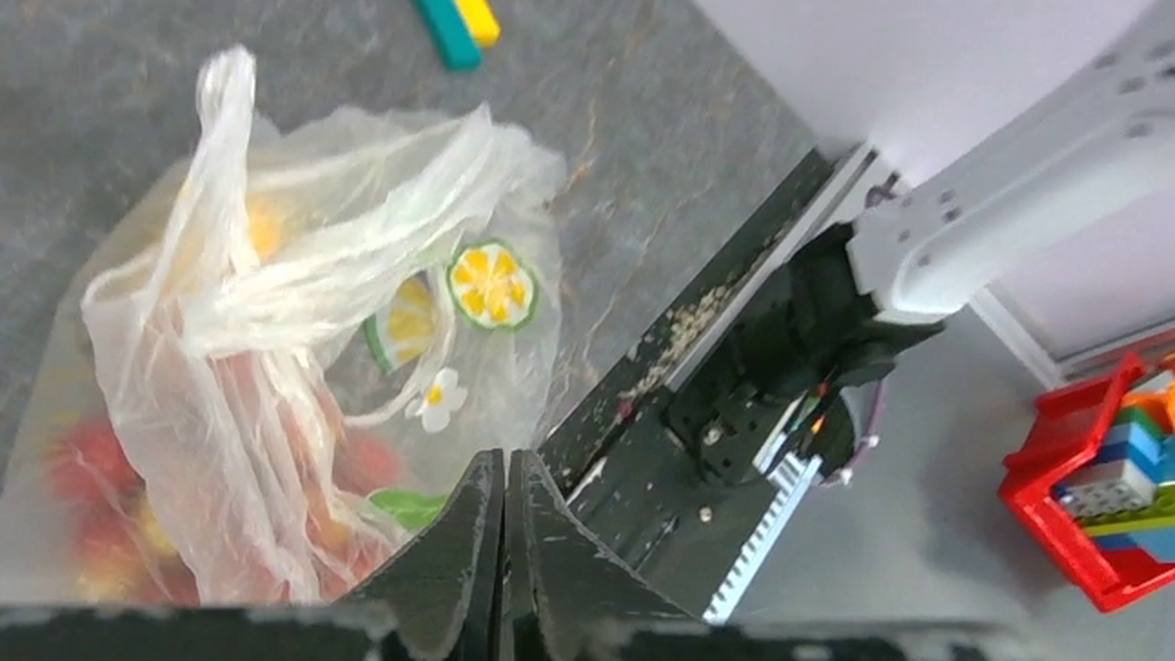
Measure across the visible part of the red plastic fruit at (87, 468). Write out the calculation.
Physical size ≈ 3.5 cm
Opposite edges: (69, 435), (110, 508)
Apparent size = √((110 - 69)² + (508 - 435)²) = 84 px
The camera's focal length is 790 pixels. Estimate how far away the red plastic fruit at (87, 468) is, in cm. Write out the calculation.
Depth = focal length · physical size / apparent size = 790 · 3.5 / 84 = 32.9 cm
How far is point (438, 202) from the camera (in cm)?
32.3
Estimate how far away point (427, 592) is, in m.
0.08
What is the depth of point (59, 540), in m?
0.30
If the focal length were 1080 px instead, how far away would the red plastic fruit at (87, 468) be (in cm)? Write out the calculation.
Depth = focal length · physical size / apparent size = 1080 · 3.5 / 84 = 45.0 cm
